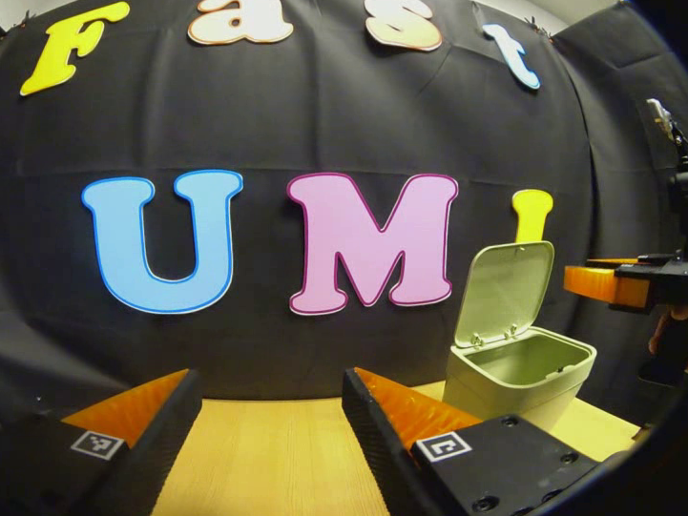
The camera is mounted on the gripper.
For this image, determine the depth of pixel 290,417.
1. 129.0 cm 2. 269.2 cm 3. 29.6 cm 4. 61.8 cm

4.

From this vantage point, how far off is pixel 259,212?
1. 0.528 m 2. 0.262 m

1.

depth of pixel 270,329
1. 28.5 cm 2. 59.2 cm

2.

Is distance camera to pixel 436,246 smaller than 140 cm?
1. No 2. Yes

2.

